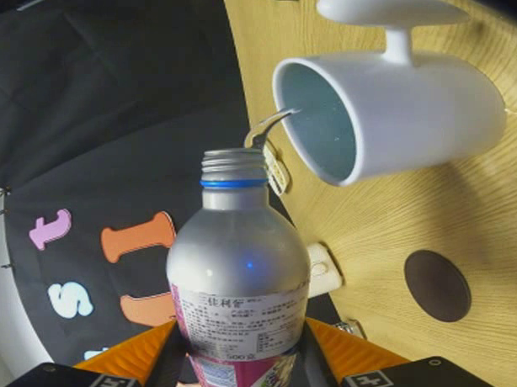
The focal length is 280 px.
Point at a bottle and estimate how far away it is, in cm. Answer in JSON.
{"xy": [238, 267], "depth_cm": 9.5}
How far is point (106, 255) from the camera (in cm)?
79.7
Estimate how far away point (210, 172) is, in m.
0.103
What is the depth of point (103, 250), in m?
0.800
